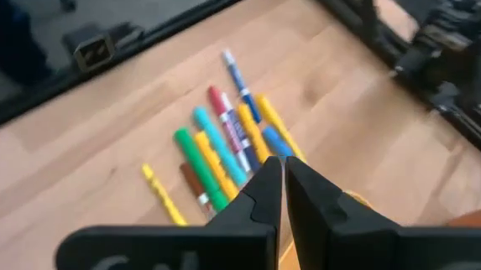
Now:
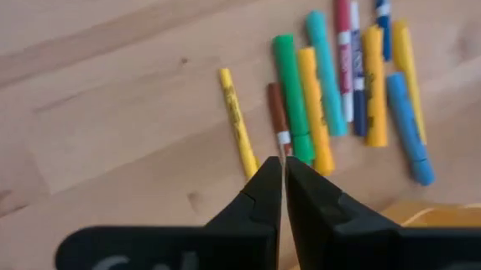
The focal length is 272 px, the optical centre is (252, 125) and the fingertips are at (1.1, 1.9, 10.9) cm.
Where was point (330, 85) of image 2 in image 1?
[224, 151]
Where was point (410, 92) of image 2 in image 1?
[282, 136]
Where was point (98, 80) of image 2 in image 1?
[47, 207]
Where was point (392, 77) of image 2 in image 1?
[265, 130]
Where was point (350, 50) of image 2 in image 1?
[231, 124]
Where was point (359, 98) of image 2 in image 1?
[249, 152]
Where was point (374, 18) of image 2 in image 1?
[240, 99]
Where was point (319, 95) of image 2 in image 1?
[218, 160]
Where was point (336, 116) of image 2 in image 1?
[236, 170]
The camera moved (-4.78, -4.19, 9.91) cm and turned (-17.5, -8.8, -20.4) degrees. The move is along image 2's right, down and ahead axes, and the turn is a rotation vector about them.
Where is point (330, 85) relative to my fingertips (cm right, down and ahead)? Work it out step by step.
In image 1: (224, 151)
Lens distortion: small
Without the rotation = (224, 151) rotated by (17.5, 8.8, 20.4) degrees = (273, 64)
Parallax in x = 273 − 330 = -57 px
Pixels from centre = 273 − 252 = 21 px
Depth = (focal length × move right − pixels from centre × move ahead) / parallax = (272 × (-4.78) − 21 × 9.91) / (-57) = (-1300.16 − 208.11) / (-57) = -1508.27 / (-57) = 26.5 cm
Right of the camera = (x − centre x) × depth / focal length = (330 − 252) × 26.5 / 272 = 7.6 cm
Down from the camera = (y − centre y) × depth / focal length = (85 − 125) × 26.5 / 272 = -3.9 cm
From the fingertips = (right, down, depth) − fingertips = (7.6, -3.9, 26.5) − (1.1, 1.9, 10.9) = (6.5, -5.8, 15.6) cm
Would the fingertips close on that exact spot? no
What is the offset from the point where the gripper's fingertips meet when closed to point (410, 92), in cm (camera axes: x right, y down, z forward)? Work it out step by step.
In image 1: (282, 136)
Lens distortion: small
Without the rotation = (282, 136) rotated by (17.5, 8.8, 20.4) degrees = (335, 70)
Parallax in x = 335 − 410 = -75 px
Pixels from centre = 335 − 252 = 83 px
Depth = (focal length × move right − pixels from centre × move ahead) / parallax = (272 × (-4.78) − 83 × 9.91) / (-75) = (-1300.16 − 822.53) / (-75) = -2122.69 / (-75) = 28.3 cm
Right of the camera ≈ 16.6 cm
Down from the camera ≈ -3.4 cm
From the fingertips = (right, down, depth) − fingertips = (16.6, -3.4, 28.3) − (1.1, 1.9, 10.9) = (15.5, -5.3, 17.4) cm
Would the fingertips close on that exact spot? no
